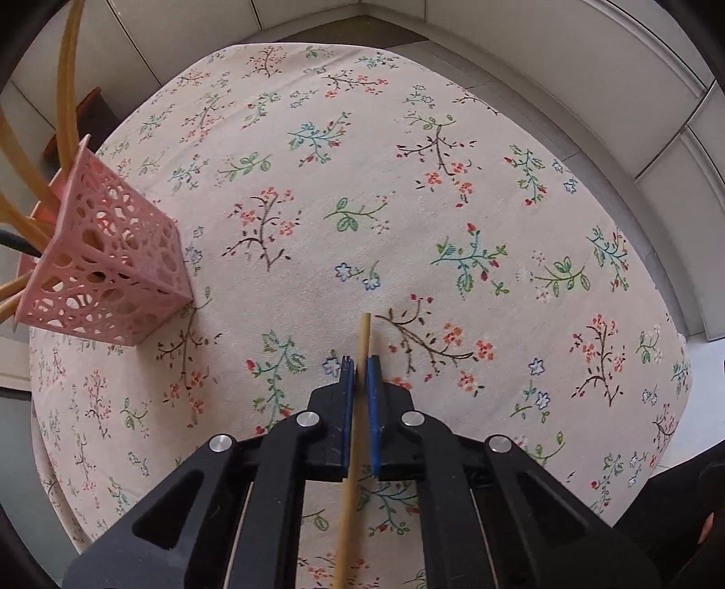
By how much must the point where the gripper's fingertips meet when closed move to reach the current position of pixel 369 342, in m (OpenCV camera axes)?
(0.003, -0.013, 0.003)

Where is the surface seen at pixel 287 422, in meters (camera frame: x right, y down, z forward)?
(-0.023, 0.038, 0.076)

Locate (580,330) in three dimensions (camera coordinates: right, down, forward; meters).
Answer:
(0.126, 0.019, 0.124)

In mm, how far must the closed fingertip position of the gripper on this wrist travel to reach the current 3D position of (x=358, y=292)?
38

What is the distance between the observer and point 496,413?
0.12 meters

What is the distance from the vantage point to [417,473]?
67 millimetres

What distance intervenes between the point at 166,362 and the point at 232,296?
64 millimetres

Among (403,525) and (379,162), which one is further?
(379,162)

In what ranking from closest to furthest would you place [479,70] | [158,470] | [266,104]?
[158,470] → [266,104] → [479,70]

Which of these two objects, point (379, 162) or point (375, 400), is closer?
point (375, 400)

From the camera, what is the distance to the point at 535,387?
0.12 metres

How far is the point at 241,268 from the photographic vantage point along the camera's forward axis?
15.1 centimetres

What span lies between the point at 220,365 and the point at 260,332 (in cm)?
3.1

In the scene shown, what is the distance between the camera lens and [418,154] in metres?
0.16

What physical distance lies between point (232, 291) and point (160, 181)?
14.4 cm

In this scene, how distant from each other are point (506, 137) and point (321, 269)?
0.17m

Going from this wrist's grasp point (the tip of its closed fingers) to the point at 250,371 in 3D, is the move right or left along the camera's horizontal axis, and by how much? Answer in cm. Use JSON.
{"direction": "left", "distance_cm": 5.9}

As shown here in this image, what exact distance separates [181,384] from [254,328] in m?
0.06

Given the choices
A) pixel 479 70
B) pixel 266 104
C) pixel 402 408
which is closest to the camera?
pixel 402 408

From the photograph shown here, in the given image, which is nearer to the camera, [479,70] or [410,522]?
[410,522]

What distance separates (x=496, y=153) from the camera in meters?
0.16

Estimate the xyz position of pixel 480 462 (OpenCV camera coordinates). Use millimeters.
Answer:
(34, 48, 65)

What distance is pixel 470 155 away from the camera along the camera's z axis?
0.519 feet

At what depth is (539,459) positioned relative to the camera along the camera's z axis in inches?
4.30

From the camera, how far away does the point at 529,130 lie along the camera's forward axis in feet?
1.59

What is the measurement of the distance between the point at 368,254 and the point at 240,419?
0.368 feet

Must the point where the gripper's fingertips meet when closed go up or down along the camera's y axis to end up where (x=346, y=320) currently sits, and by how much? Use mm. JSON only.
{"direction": "up", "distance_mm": 23}
